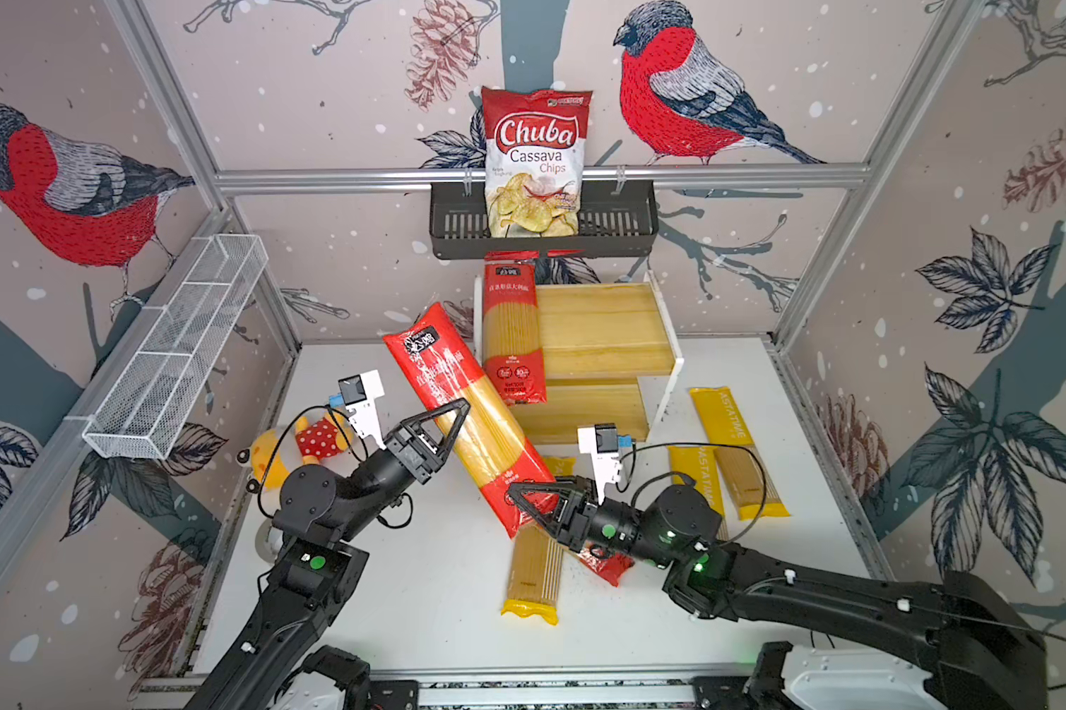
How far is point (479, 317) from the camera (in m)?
0.772
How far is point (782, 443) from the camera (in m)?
1.046
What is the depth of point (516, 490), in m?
0.623
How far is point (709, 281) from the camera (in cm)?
117.6
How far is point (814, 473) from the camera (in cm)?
101.2
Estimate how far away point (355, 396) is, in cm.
58.0
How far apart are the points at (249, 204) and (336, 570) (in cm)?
79.3
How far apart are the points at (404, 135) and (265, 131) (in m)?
0.244
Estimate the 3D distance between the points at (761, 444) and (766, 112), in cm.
62.1
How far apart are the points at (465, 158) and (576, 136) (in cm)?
21.6
